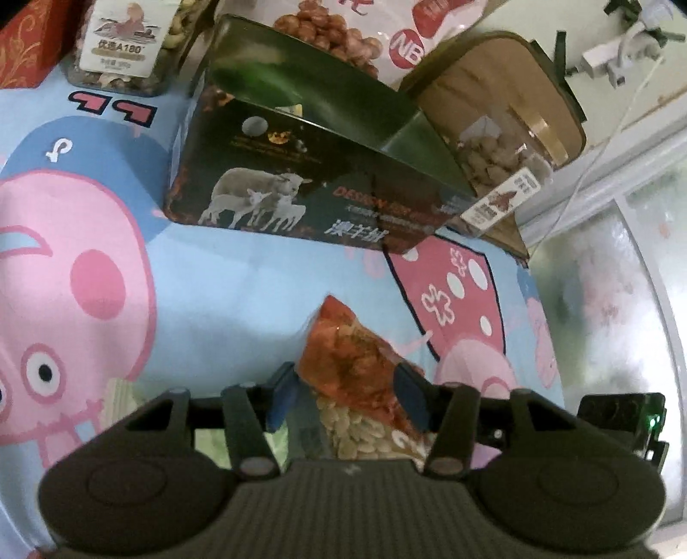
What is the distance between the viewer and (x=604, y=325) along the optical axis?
476 millimetres

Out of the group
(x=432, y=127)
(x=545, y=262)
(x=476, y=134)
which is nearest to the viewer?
(x=432, y=127)

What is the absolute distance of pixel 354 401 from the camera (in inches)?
6.00

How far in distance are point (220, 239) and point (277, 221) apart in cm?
3.5

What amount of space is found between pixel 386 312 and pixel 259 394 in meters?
0.144

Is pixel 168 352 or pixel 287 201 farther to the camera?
pixel 287 201

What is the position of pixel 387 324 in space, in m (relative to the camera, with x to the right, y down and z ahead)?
(0.025, 0.020, 0.226)

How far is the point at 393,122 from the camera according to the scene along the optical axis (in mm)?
272

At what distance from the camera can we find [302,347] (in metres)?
0.175

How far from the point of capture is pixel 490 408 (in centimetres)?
8.6

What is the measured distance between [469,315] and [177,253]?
0.869 ft

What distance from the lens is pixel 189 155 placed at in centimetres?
12.0

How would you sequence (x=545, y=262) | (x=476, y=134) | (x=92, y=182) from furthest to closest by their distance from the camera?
(x=545, y=262) > (x=476, y=134) > (x=92, y=182)

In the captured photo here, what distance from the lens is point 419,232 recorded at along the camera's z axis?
24.4cm

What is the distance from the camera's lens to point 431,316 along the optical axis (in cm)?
26.3

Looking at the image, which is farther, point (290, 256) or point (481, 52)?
point (481, 52)

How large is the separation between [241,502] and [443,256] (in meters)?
0.308

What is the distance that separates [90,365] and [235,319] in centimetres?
7.8

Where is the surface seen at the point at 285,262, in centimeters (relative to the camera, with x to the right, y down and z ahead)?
(-4.1, -2.1, 19.1)

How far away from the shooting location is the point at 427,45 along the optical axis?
23.3 cm

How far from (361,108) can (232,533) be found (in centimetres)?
29.8

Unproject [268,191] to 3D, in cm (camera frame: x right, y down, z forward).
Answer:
(-4.3, -5.4, 15.4)

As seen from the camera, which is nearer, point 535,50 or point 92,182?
point 92,182
